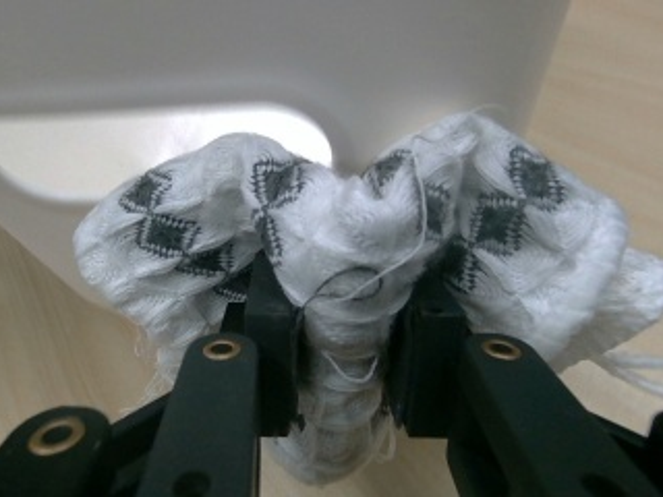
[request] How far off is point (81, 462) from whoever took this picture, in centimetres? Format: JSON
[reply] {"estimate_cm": 5.0}
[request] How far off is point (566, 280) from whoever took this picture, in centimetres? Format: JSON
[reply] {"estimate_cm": 8.1}
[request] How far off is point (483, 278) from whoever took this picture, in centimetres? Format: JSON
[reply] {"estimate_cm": 8.5}
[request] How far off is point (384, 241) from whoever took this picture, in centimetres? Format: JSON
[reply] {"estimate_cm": 7.2}
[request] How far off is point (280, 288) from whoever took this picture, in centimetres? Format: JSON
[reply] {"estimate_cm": 7.8}
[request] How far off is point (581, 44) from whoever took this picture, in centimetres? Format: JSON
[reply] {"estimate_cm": 28.6}
